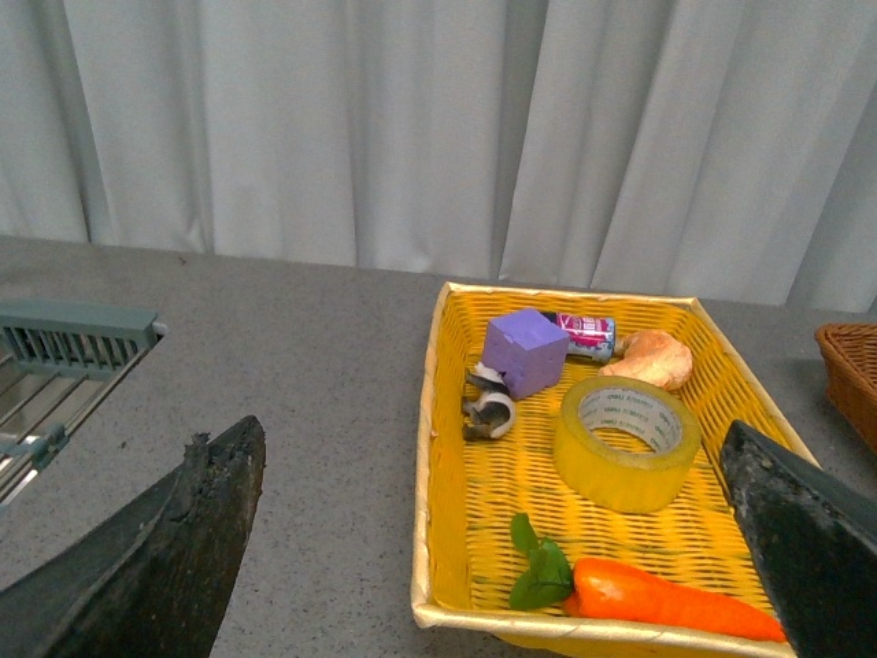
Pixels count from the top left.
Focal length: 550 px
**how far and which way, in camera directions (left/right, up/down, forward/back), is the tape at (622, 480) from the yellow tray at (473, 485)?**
4.3 inches to the right, 0.5 inches up and 1.1 inches back

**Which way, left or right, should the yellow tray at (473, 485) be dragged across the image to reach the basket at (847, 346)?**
right

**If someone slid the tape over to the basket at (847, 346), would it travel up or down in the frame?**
up

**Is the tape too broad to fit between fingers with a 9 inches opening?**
no

